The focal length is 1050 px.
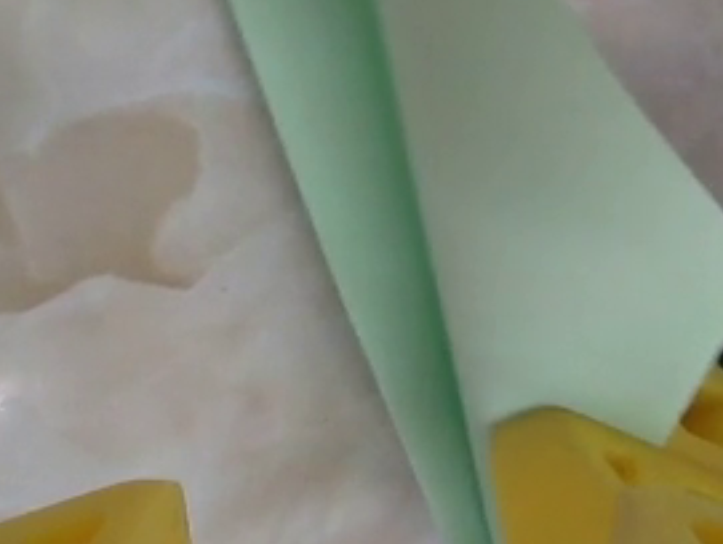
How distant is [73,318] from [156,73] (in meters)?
0.04

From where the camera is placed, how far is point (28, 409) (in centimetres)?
14.4

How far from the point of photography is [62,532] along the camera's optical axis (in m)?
0.09

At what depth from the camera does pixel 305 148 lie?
6.37 inches

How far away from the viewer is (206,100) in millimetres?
145

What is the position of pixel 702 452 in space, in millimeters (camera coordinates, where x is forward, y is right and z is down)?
(147, 47, 25)

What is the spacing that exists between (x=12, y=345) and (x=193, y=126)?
3.7cm

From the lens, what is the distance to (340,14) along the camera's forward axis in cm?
15.5

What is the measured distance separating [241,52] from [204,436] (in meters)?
0.06

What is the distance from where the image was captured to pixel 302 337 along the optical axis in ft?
0.59

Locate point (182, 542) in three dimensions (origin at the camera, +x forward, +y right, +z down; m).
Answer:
(0.096, -0.016, 0.024)

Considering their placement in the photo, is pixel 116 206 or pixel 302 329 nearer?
pixel 116 206

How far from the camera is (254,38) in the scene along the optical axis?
0.15 meters

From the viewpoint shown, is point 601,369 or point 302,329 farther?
point 302,329

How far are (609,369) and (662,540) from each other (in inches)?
2.26

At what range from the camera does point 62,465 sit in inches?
6.02

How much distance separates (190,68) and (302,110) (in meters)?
0.02

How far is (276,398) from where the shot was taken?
182 millimetres

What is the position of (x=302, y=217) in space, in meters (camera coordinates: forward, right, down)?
(0.169, -0.009, -0.009)

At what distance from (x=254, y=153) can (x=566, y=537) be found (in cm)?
6.9
